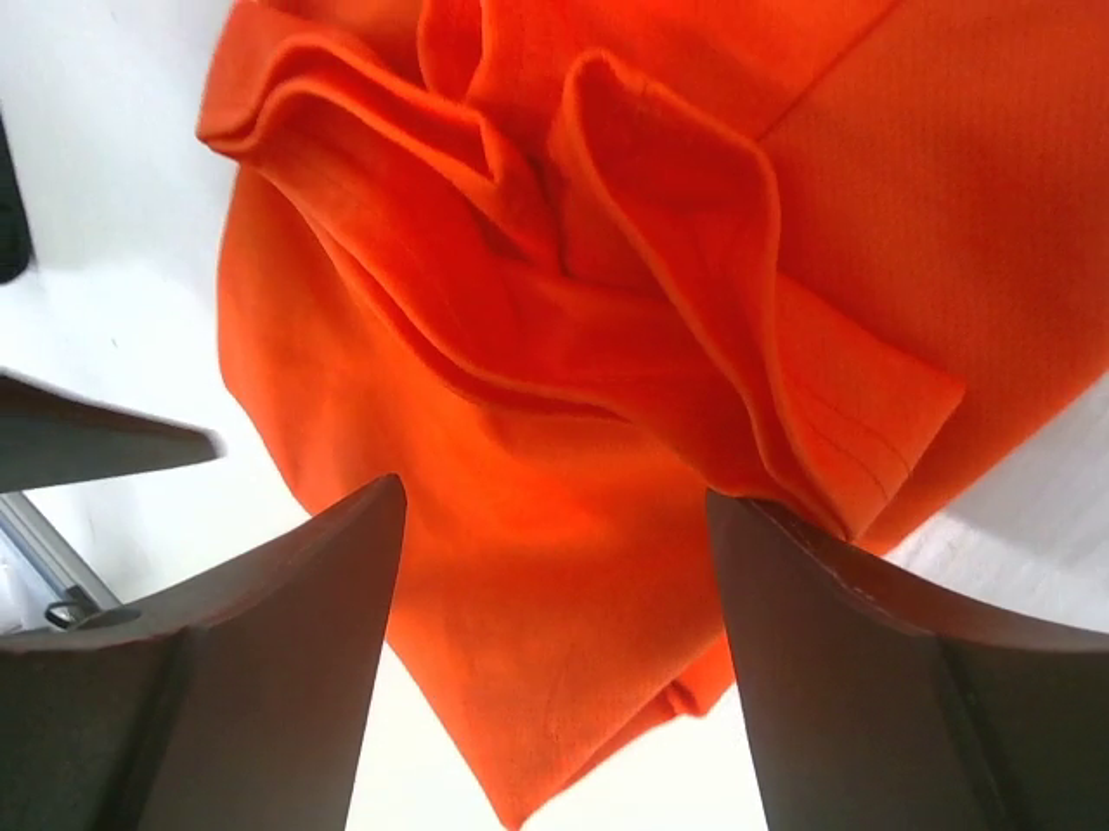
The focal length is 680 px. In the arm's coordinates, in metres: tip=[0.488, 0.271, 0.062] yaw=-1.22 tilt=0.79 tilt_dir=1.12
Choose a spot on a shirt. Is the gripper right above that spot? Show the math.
Shirt: at (572, 347)
Spot straight below the gripper: (599, 472)
Error right in the picture ≈ -0.006 m
Error up in the picture ≈ 0.031 m
Picture right, in the arm's axes = (cos(yaw), sin(yaw)) = (cos(-1.22), sin(-1.22)) = (0.344, -0.939)
Picture up, in the arm's axes = (-sin(yaw), cos(yaw)) = (0.939, 0.344)
Move = error right × picture right + error up × picture up = -0.006 × (0.344, -0.939) + 0.031 × (0.939, 0.344) = (0.027, 0.016) m
New position = tip + move = (0.488, 0.271) + (0.027, 0.016) = (0.515, 0.287) m
Distance to move = √(0.027² + 0.016²) = 0.031 m
Lined up (within 0.02 m)? 0.031 ≥ 0.02, so no
